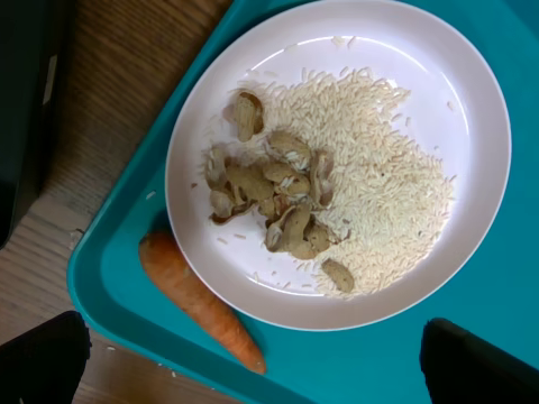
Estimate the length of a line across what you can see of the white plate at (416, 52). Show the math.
True size ≈ 18.3 cm
Edges: (167, 166), (509, 166)
Apparent size = 509 - 167 = 342 px
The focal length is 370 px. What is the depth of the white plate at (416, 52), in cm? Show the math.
Distance = focal length · true size / apparent size = 370 · 18.3 / 342 = 19.8 cm
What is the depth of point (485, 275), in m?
0.251
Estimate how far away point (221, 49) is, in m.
0.175
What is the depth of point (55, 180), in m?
0.206
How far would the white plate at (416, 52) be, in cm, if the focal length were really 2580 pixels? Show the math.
Distance = focal length · true size / apparent size = 2580 · 18.3 / 342 = 138.1 cm
